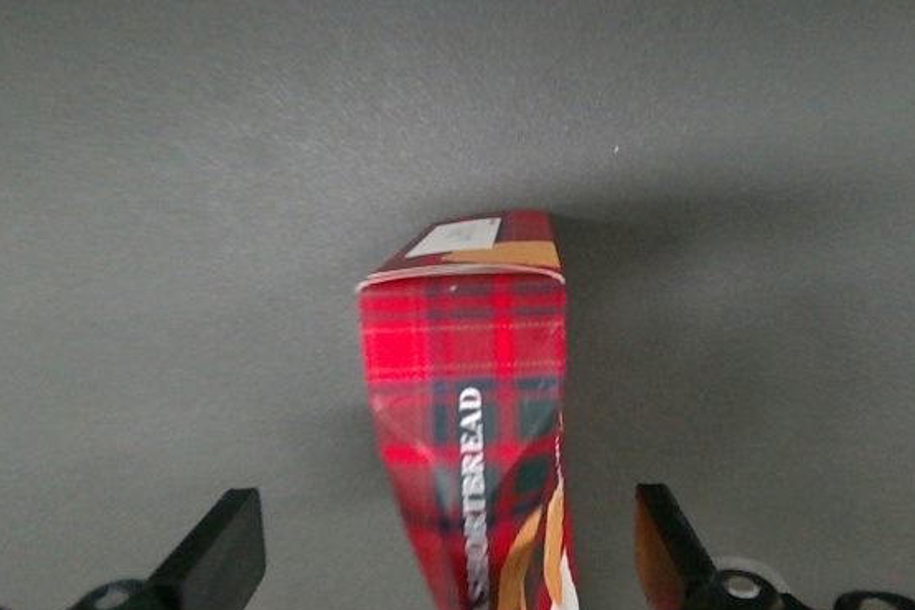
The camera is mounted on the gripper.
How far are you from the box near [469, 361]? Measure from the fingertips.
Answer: Around 5.1 cm to the box near [469, 361].
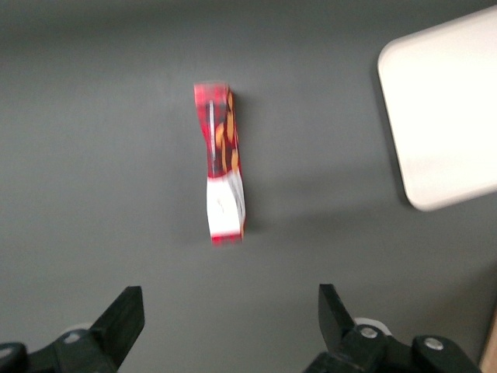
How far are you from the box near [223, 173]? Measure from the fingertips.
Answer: Around 24.8 cm to the box near [223, 173].
